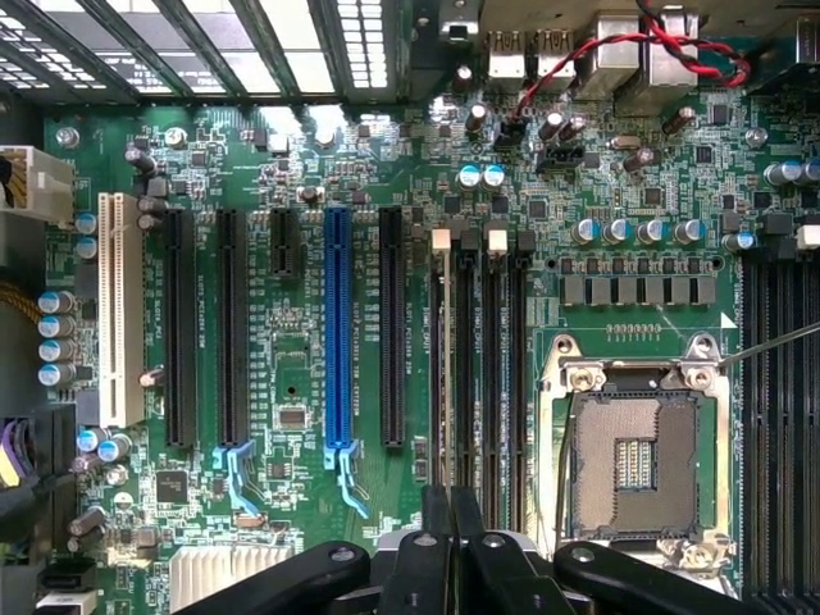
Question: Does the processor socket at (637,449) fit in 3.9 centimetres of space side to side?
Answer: No.

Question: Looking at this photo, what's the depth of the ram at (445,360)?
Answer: 19.0 centimetres.

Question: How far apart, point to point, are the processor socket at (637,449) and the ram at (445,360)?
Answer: 8.5 centimetres.

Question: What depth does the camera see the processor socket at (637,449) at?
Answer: 19.8 centimetres.

